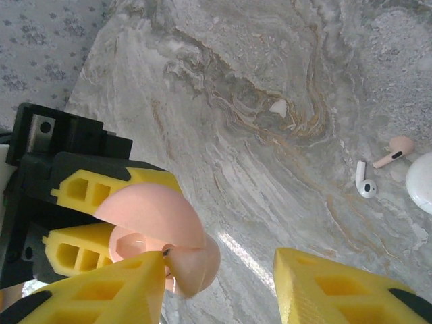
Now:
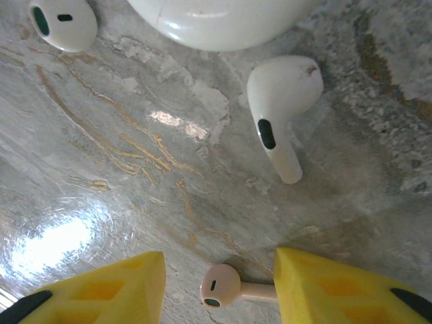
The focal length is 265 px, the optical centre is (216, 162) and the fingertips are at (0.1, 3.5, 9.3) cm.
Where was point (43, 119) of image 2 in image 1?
[314, 214]
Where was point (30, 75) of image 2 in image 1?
[321, 196]
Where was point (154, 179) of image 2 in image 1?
[370, 258]
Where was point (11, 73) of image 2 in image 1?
[310, 193]
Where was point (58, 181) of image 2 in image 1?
[298, 244]
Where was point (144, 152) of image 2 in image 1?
[371, 243]
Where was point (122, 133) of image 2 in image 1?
[362, 232]
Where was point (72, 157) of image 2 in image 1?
[320, 235]
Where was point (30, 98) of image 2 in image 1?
[313, 204]
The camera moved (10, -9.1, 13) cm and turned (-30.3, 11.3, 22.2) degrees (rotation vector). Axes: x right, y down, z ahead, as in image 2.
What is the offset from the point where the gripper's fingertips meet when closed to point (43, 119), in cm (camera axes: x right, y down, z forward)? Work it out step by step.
In image 1: (314, 214)
Lens distortion: small
With the camera's turn undone = (314, 214) rotated by (30.3, -11.3, -22.2) degrees = (247, 41)
Parallax in x = 247 - 43 = 204 px
Pixels from centre = 247 - 216 = 31 px
Depth = (focal length * move right - pixels from centre * move ahead) / parallax = (265 * 10 - 31 * 13) / 204 = (2650 - 403) / 204 = 2247 / 204 = 11.0 cm
Right of the camera = (x - centre x) * depth / focal length = (43 - 216) * 11.0 / 265 = -7.2 cm
Down from the camera = (y - centre y) * depth / focal length = (119 - 162) * 11.0 / 265 = -1.8 cm
Offset = (right, down, depth) - fingertips = (-7.2, -1.8, 11.0) - (0.1, 3.5, 9.3) = (-7.3, -5.3, 1.7) cm
Between the fingers? no
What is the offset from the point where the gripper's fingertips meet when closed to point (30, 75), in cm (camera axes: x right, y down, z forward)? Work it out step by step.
In image 1: (321, 196)
Lens distortion: small
With the camera's turn undone = (321, 196) rotated by (30.3, -11.3, -22.2) degrees = (249, 19)
Parallax in x = 249 - 30 = 219 px
Pixels from centre = 249 - 216 = 33 px
Depth = (focal length * move right - pixels from centre * move ahead) / parallax = (265 * 10 - 33 * 13) / 219 = (2650 - 429) / 219 = 2221 / 219 = 10.1 cm
Right of the camera = (x - centre x) * depth / focal length = (30 - 216) * 10.1 / 265 = -7.1 cm
Down from the camera = (y - centre y) * depth / focal length = (75 - 162) * 10.1 / 265 = -3.3 cm
Offset = (right, down, depth) - fingertips = (-7.1, -3.3, 10.1) - (0.1, 3.5, 9.3) = (-7.2, -6.8, 0.8) cm
Between the fingers? no
